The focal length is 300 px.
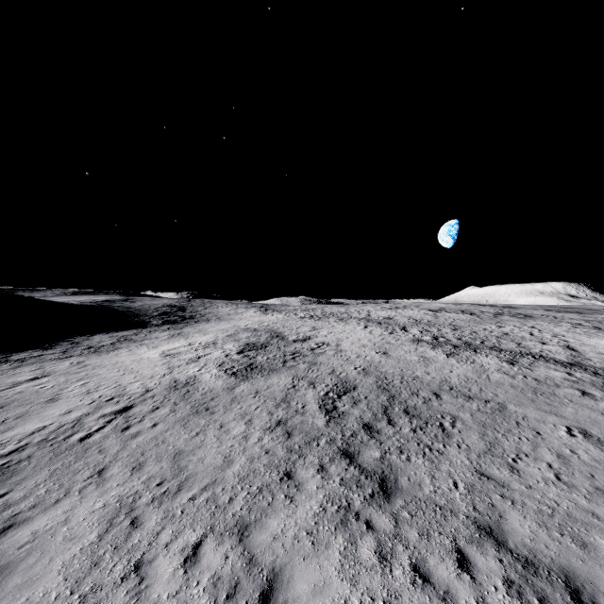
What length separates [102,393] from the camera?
52.0 feet

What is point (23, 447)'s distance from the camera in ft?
35.4

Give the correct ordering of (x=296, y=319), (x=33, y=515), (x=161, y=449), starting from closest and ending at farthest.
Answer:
1. (x=33, y=515)
2. (x=161, y=449)
3. (x=296, y=319)

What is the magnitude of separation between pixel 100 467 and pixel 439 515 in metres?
10.1

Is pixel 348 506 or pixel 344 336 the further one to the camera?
pixel 344 336

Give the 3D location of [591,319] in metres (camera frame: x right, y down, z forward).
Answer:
(39.12, 2.36, 40.84)

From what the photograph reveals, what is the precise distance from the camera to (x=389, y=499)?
8117 mm

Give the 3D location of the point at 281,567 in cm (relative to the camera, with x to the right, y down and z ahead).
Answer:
(-43, 558, 634)

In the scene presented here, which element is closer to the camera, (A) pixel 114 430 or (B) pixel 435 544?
(B) pixel 435 544

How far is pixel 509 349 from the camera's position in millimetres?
23031

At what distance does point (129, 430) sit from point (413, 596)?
10.8 metres

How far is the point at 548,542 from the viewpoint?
6.77m

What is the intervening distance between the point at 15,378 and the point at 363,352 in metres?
23.2

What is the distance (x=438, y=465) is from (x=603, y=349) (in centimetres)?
2207

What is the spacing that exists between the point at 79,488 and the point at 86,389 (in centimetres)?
953

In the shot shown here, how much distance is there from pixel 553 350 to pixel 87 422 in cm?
2934

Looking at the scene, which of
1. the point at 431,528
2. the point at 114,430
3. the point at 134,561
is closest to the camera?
the point at 134,561

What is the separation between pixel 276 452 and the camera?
406 inches

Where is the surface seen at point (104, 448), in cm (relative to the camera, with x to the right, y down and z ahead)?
(-698, 518, 1066)

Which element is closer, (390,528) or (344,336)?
(390,528)

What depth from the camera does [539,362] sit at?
63.8ft

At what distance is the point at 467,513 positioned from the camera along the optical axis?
299 inches

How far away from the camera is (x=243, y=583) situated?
6027 millimetres
